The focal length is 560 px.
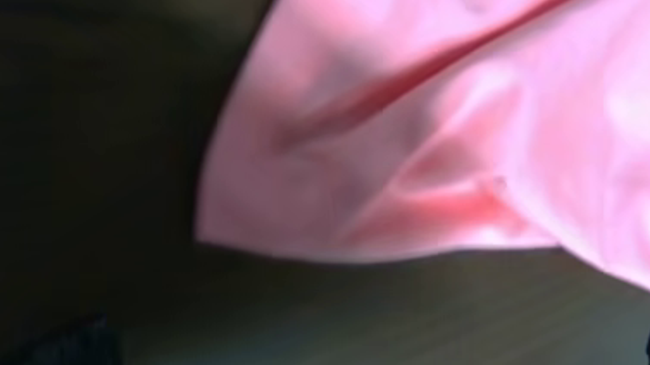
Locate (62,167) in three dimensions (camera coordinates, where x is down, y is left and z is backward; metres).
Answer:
(-0.004, 0.057, -0.130)

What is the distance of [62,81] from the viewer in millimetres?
132

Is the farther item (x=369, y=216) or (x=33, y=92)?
(x=369, y=216)

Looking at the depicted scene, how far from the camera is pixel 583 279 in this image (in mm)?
186

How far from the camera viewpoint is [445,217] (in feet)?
0.534

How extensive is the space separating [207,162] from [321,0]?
5.6cm

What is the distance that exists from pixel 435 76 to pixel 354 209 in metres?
0.048

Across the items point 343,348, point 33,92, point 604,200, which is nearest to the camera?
point 33,92

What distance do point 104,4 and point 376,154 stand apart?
78 mm

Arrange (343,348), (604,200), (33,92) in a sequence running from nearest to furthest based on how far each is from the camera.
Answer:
(33,92) < (343,348) < (604,200)

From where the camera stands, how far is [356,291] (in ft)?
0.504

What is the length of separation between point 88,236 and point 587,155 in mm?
153

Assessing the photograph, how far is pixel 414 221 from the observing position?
15.9 cm

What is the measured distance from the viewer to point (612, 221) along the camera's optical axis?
0.610 feet

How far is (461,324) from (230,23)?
10.8 centimetres

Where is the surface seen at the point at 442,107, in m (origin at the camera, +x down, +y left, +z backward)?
(-0.022, -0.035, -0.163)

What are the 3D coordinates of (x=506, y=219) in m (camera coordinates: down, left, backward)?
(0.012, -0.057, -0.171)

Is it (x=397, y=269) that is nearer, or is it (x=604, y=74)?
(x=397, y=269)

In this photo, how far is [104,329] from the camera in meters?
0.096

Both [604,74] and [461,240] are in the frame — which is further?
[604,74]

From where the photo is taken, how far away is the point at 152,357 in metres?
0.133

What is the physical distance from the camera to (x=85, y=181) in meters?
0.132

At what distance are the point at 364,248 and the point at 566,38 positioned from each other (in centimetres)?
10.2
